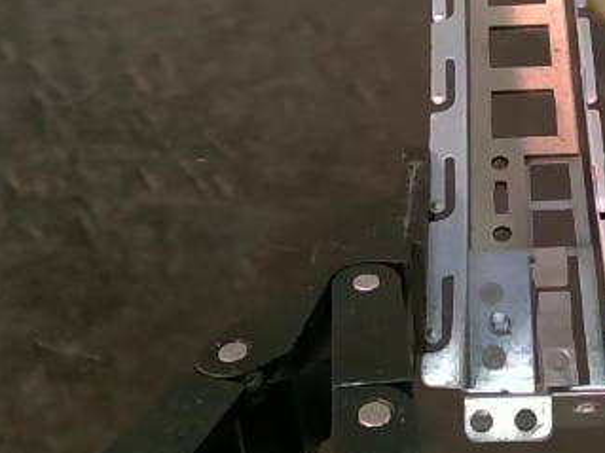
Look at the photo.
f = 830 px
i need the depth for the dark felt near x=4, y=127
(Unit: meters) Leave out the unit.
0.240
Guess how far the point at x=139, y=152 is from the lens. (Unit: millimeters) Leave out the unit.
246
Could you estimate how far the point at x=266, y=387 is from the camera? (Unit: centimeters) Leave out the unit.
11.0
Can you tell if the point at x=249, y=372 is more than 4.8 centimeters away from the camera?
yes
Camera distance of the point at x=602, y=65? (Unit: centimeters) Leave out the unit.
31.7
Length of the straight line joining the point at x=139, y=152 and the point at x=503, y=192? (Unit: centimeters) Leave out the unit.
12.6
